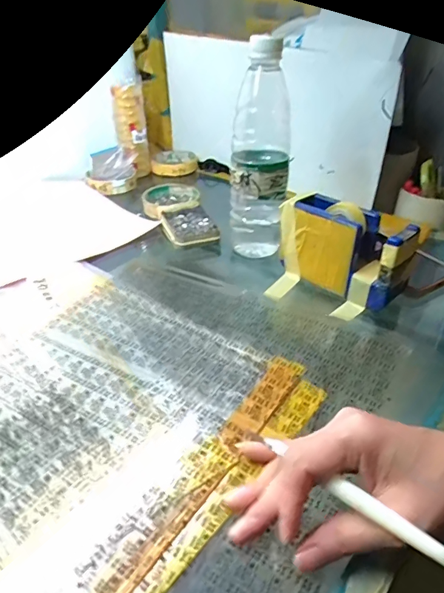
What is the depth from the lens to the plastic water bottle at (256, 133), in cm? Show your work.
Edge pixels: (263, 35), (257, 258)
Physical size across the view: about 24.9 cm
Apparent size = sqrt((263 - 257)^2 + (258 - 35)^2) = 223 px
Focal length: about 430 px
Depth = focal length * physical size / apparent size = 430 * 24.9 / 223 = 48.0 cm
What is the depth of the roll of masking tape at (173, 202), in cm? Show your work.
Edge pixels: (143, 212), (198, 190)
Physical size across the view: about 8.7 cm
Apparent size = sqrt((198 - 143)^2 + (212 - 190)^2) = 59 px
Depth = focal length * physical size / apparent size = 430 * 8.7 / 59 = 63.4 cm
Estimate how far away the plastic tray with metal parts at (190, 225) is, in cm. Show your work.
Edge pixels: (164, 233), (214, 222)
Physical size across the view: about 6.7 cm
Apparent size = sqrt((214 - 164)^2 + (233 - 222)^2) = 51 px
Depth = focal length * physical size / apparent size = 430 * 6.7 / 51 = 56.5 cm
